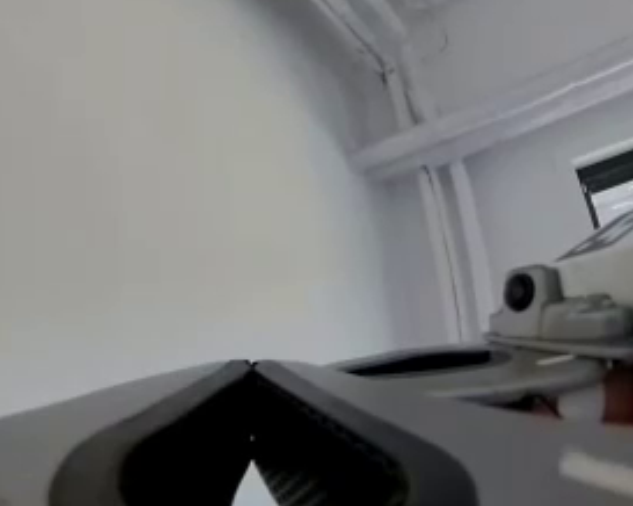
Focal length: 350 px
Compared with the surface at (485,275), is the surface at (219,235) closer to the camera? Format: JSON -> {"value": true}
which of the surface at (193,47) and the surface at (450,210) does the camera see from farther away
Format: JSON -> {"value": "surface at (450,210)"}
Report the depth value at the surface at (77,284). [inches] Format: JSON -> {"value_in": 25.3}
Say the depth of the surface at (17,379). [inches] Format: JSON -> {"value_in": 20.5}
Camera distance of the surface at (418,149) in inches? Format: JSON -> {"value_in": 66.8}
